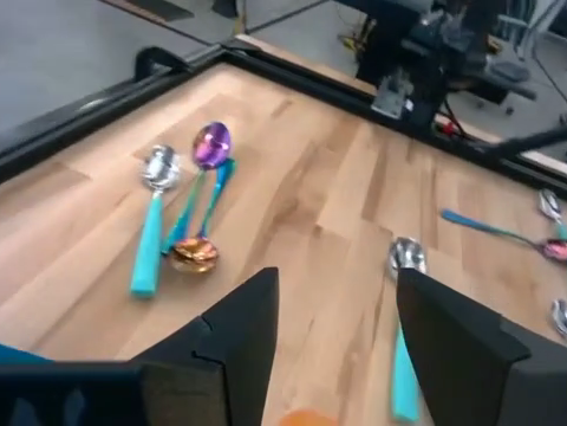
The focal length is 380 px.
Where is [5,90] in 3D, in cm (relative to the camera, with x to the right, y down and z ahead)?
(-137.5, -60.6, 196.3)

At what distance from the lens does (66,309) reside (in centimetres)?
28.6

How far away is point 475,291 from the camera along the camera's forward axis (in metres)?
0.406

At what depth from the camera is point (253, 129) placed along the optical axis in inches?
21.61

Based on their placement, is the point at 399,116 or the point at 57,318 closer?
the point at 57,318

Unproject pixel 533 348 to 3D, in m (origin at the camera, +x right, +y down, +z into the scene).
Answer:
(0.041, 0.022, 0.060)

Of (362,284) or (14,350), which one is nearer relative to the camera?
(14,350)

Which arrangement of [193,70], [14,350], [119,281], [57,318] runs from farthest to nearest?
1. [193,70]
2. [119,281]
3. [57,318]
4. [14,350]

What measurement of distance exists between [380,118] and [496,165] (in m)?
0.217

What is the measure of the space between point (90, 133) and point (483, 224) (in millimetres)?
509

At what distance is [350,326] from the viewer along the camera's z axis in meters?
0.334

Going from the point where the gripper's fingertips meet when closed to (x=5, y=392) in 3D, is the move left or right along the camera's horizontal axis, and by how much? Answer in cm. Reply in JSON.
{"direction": "left", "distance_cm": 4.2}

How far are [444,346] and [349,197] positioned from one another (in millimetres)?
413

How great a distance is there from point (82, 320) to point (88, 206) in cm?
12.3

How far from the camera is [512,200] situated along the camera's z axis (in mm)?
583

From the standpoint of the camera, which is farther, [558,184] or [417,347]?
[558,184]

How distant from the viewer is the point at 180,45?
2954 mm

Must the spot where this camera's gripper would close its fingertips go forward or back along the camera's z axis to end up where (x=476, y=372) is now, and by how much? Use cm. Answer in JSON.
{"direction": "back", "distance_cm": 4.4}

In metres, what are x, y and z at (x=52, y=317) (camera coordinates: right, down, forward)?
(-0.164, 0.075, 0.279)

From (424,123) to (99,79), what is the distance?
7.149 ft

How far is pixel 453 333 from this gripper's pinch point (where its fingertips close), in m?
0.040

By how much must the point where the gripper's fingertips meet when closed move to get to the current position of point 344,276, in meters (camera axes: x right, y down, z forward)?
(0.045, 0.043, 0.268)

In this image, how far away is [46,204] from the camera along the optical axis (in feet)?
1.170

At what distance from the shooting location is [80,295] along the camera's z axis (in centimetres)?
29.8

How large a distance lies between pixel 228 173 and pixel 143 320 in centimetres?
20.9

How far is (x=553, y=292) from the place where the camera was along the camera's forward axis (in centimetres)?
43.7

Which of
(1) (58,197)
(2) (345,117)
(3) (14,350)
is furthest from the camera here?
(2) (345,117)
